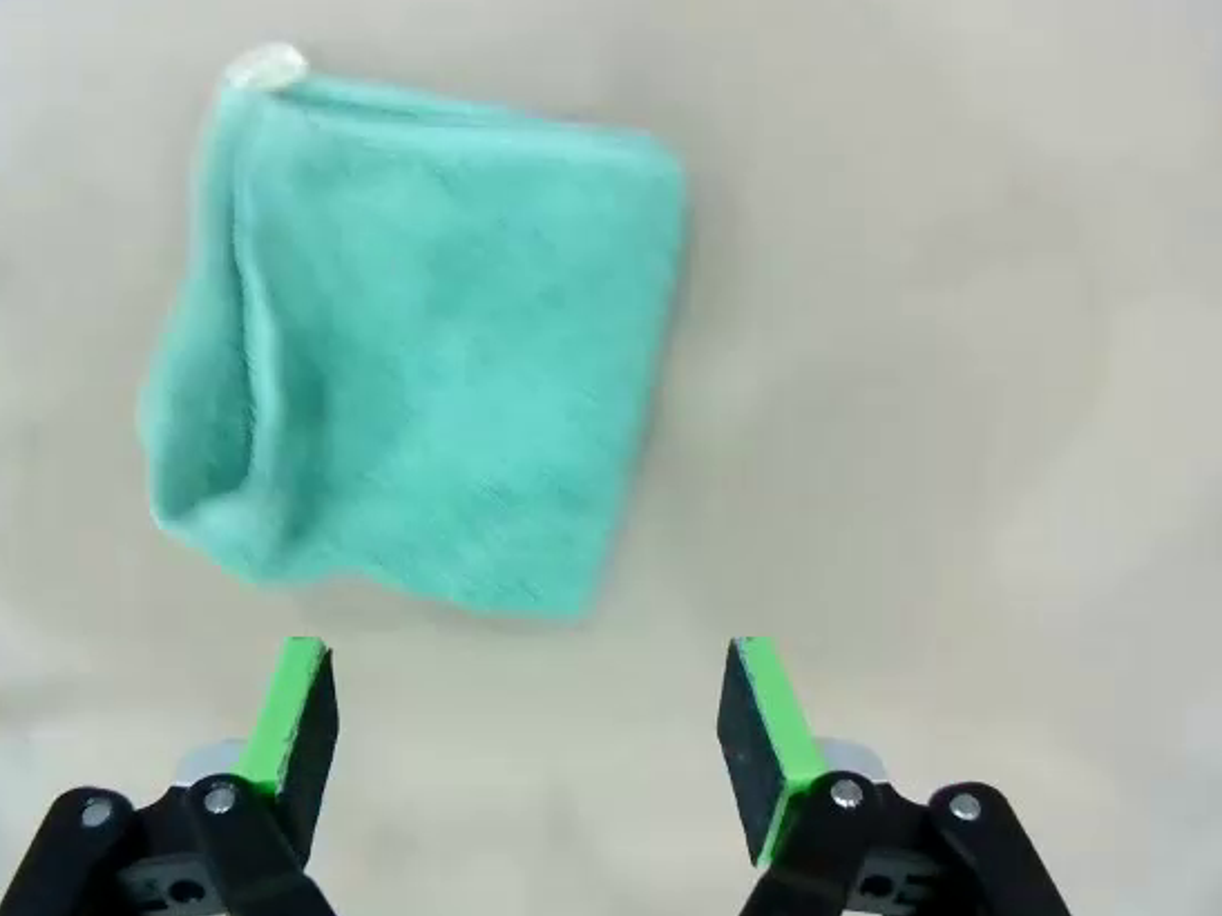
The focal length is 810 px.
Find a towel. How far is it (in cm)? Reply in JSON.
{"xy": [421, 345], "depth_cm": 27.9}
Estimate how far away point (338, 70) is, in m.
0.286
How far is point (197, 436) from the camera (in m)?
0.249
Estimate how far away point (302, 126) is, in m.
0.268
